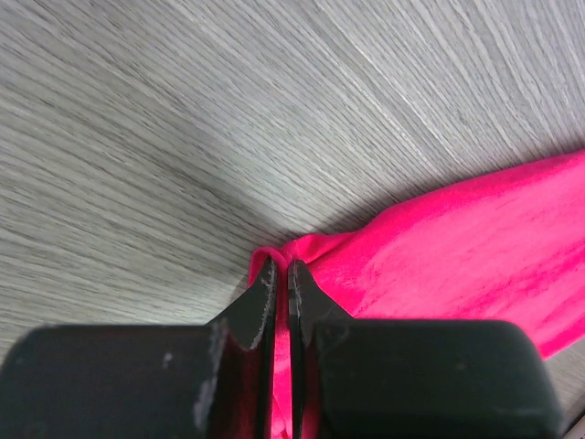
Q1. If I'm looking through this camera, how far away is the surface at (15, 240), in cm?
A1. about 10.7 centimeters

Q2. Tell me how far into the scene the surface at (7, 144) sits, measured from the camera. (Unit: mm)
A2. about 96 millimeters

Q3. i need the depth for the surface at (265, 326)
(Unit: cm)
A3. about 8.0 centimeters

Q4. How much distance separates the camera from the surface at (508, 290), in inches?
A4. about 9.6 inches

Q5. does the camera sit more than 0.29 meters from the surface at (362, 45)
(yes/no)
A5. no

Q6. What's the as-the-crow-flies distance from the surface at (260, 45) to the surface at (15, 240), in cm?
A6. about 9.6 centimeters

